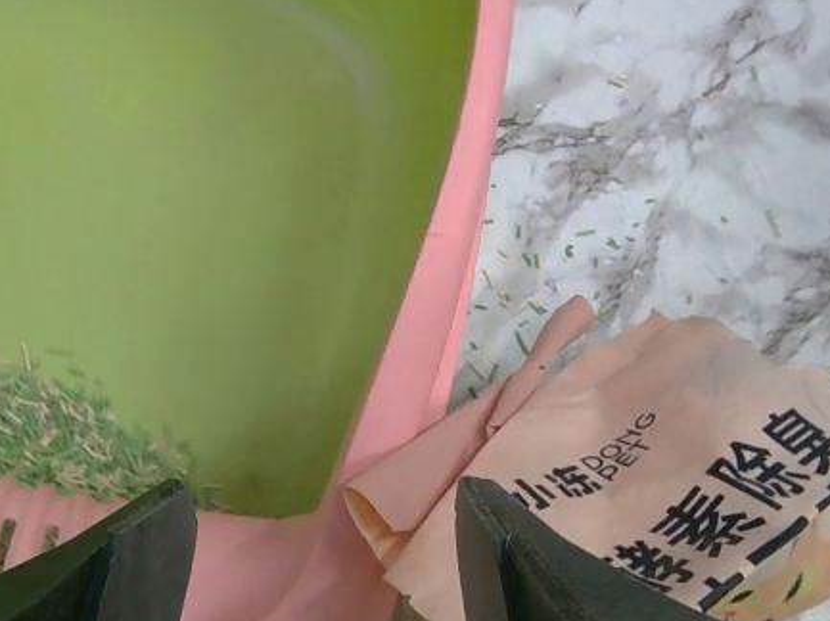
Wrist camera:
You're trying to reach the litter box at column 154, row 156. Move left or right? Left
How far does the TCP still need to travel forward to reach the level of the litter box in inches? 8.6 inches
